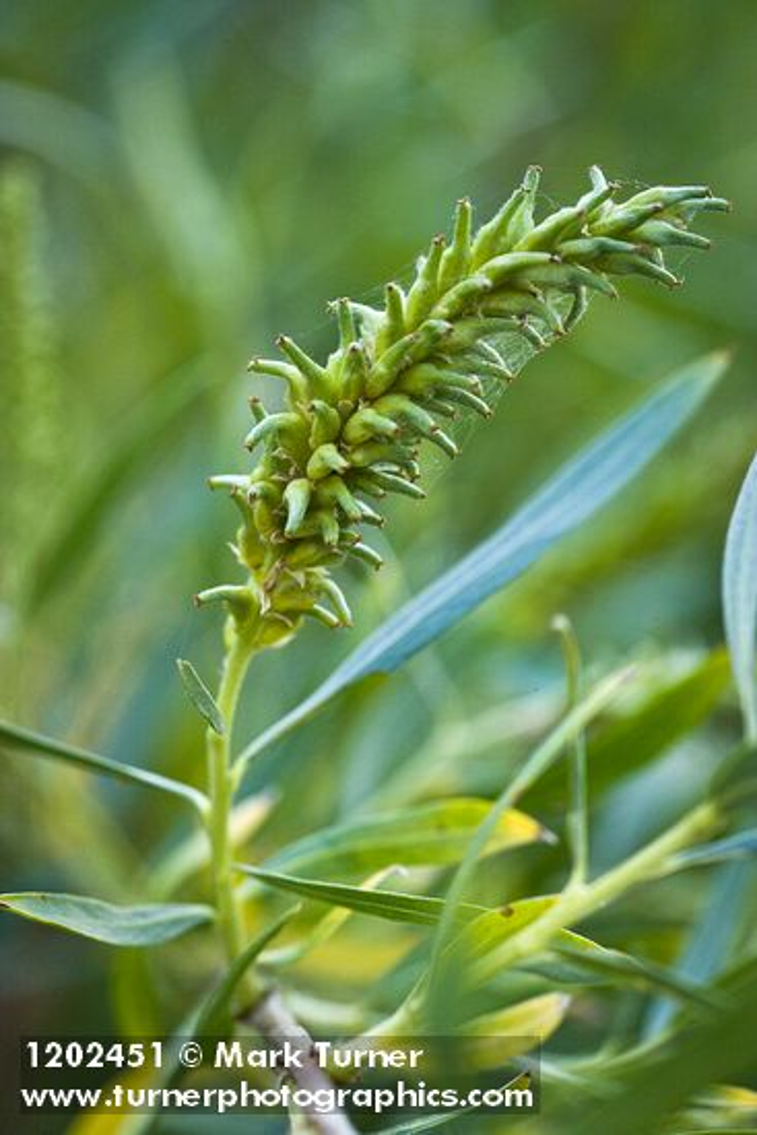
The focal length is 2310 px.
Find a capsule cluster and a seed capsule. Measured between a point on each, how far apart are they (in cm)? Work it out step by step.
Capsule cluster: pixel (421, 378), depth: about 14.8 cm
Seed capsule: pixel (456, 248), depth: about 14.8 cm
Difference in the image plane: about 0.9 cm
Depth difference = 14.8 - 14.8 = 0.0 cm
Total distance = sqrt(difference in the image plane^2 + depth difference^2) = sqrt(0.9^2 + 0.0^2) = 0.9 cm
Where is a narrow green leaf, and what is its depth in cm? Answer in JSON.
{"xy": [518, 537], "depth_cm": 17.9}
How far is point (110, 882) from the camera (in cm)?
23.0
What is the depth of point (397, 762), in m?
0.240
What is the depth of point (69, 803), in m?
0.233
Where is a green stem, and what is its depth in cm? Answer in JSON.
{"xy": [227, 789], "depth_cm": 16.3}
